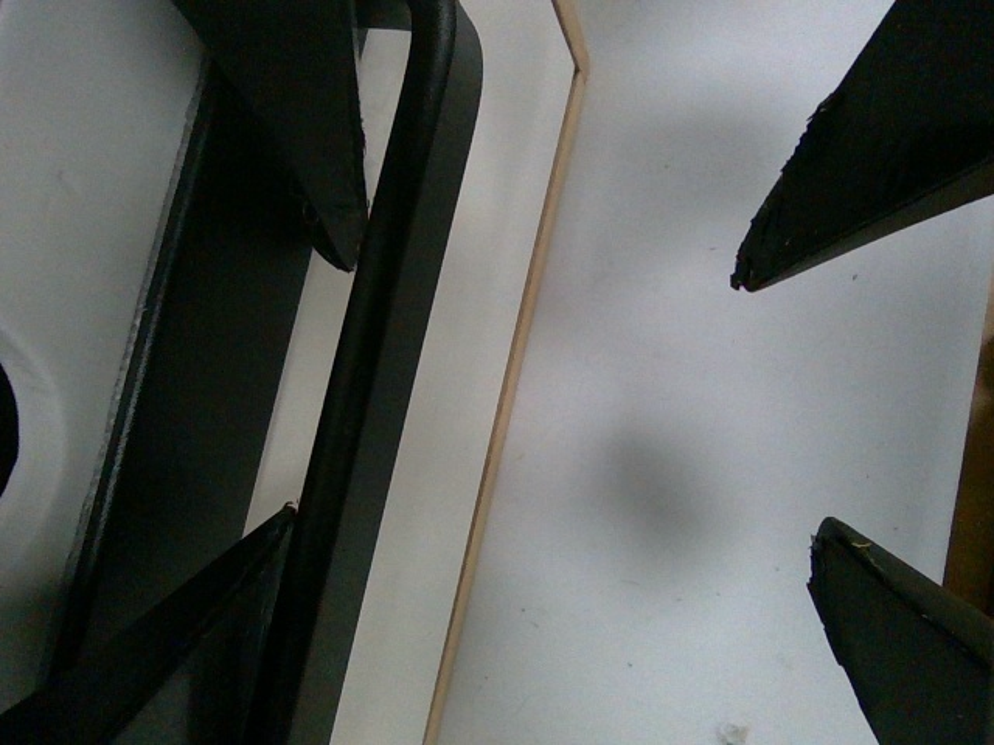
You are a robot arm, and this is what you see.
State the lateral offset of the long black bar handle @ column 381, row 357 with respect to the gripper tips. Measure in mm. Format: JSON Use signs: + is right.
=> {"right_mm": -25}
